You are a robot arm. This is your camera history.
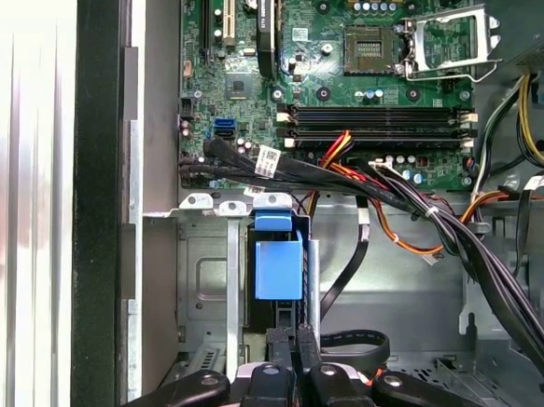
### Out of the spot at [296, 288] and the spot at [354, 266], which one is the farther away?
The spot at [354, 266]

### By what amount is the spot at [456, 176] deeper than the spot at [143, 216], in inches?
Roughly 6 inches

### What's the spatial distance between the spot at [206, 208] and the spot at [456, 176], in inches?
Roughly 9 inches

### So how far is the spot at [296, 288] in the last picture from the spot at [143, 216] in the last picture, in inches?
Roughly 3 inches

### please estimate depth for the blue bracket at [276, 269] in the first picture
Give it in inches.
Roughly 7 inches

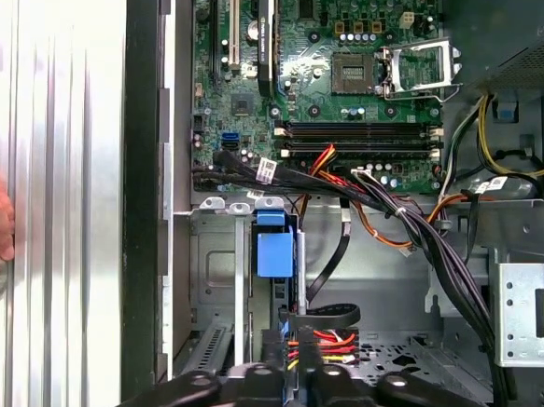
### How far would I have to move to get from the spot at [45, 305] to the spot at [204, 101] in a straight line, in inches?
Roughly 11 inches

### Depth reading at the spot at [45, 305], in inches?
Roughly 15 inches

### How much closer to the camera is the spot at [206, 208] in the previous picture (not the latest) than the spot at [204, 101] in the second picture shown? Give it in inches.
8 inches

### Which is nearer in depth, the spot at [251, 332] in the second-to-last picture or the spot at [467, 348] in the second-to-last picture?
The spot at [251, 332] in the second-to-last picture

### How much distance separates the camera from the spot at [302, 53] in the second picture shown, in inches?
Roughly 14 inches

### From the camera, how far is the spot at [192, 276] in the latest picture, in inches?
Roughly 15 inches

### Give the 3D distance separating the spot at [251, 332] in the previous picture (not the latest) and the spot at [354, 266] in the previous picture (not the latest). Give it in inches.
Roughly 5 inches

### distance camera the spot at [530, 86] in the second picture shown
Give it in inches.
Roughly 13 inches

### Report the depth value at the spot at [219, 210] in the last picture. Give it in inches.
Roughly 9 inches

